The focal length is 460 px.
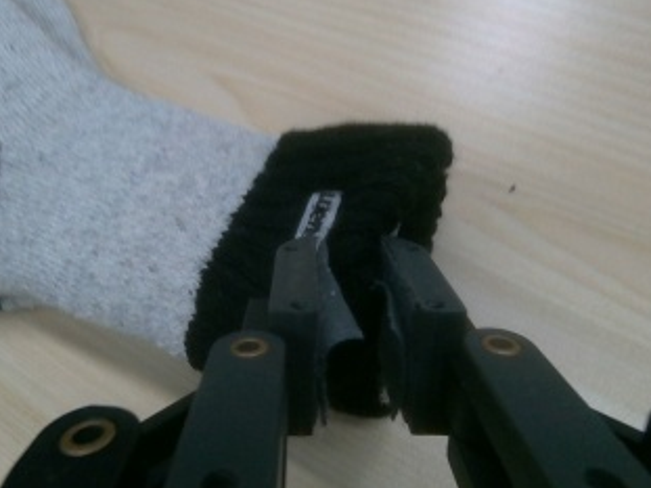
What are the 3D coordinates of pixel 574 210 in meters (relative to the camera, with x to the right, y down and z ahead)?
(0.094, -0.013, 0.176)

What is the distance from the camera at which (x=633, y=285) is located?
16.3 centimetres

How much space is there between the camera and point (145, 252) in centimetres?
13.2

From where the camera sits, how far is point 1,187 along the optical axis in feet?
0.51

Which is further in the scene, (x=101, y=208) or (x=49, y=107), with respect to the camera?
(x=49, y=107)

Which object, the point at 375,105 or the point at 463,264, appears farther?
the point at 375,105

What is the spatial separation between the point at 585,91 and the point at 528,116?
0.092ft

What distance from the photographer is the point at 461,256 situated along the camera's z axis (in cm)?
17.1

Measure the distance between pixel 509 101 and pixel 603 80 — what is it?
4.2 centimetres

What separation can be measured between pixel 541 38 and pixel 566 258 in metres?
0.11

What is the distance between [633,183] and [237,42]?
18.2 cm

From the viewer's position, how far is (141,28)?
22.8 cm

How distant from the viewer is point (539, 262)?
16.9 centimetres

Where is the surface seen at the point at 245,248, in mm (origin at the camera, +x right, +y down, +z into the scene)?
(-22, 1, 124)

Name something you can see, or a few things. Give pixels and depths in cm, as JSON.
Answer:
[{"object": "black cuff", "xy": [354, 185], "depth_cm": 12.8}]

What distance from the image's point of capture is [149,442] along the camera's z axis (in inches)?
2.37

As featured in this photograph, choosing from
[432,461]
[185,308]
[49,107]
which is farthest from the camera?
[49,107]

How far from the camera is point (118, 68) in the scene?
0.22 m
